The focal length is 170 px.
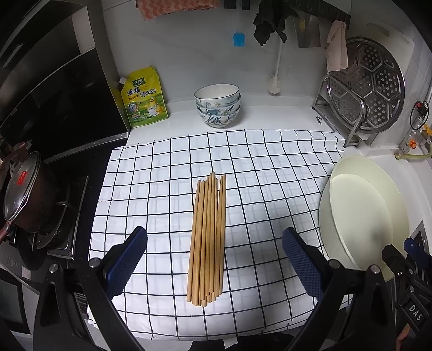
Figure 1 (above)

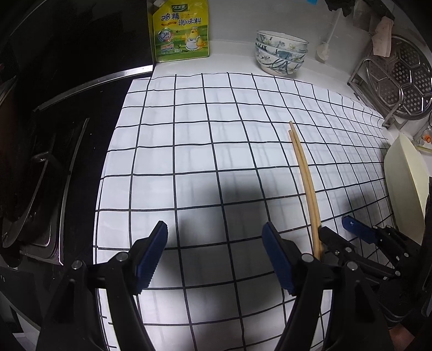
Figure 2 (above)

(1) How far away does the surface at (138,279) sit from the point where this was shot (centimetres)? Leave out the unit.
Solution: 6
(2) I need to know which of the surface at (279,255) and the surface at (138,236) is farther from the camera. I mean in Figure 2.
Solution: surface at (138,236)
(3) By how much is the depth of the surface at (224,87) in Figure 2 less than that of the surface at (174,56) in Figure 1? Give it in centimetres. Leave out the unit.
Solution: 11
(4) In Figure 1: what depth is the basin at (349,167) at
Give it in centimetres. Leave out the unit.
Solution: 31
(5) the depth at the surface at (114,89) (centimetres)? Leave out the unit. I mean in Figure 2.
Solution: 26
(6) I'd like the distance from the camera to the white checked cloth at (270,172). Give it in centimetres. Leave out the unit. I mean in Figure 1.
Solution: 36
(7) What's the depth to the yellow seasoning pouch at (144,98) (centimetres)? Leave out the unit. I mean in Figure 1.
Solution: 43
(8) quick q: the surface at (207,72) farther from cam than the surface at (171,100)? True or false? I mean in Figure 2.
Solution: true
